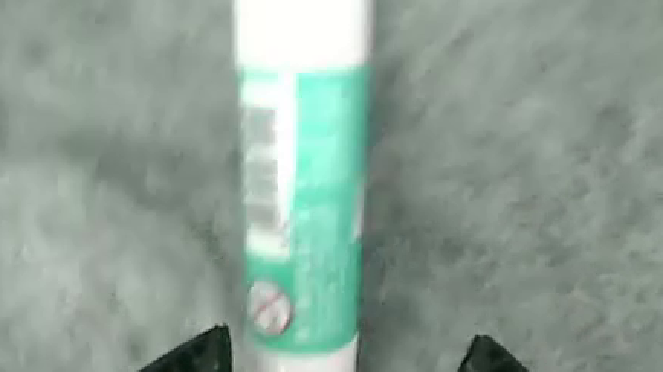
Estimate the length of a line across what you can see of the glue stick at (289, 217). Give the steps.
Actual size ≈ 2.0 cm
Endpoints: (245, 217), (362, 217)
Size in pixels = 362 − 245 = 117 px
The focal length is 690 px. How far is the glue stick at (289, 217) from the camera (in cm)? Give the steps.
Distance = focal length × actual size ÷ size in pixels = 690 × 2.0 ÷ 117 = 11.8 cm
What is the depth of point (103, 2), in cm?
11.3
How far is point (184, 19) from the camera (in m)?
0.114
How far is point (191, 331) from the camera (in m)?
0.135
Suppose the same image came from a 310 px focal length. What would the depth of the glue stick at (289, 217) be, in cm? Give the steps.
Distance = focal length × actual size ÷ size in pixels = 310 × 2.0 ÷ 117 = 5.3 cm
